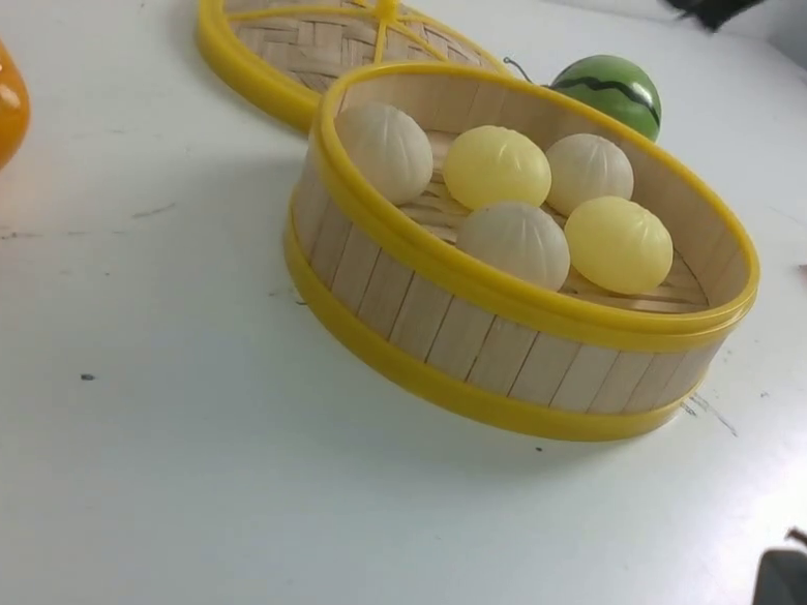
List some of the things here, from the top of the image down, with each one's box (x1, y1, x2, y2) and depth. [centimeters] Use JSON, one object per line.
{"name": "yellow bamboo steamer lid", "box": [197, 0, 507, 131], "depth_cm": 53.8}
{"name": "green striped watermelon", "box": [549, 55, 661, 141], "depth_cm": 56.2}
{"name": "round bamboo steamer basket", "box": [286, 63, 759, 441], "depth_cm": 37.1}
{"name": "yellow bun", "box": [442, 125, 551, 210], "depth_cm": 44.8}
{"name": "yellow bun", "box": [565, 196, 674, 295], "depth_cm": 43.5}

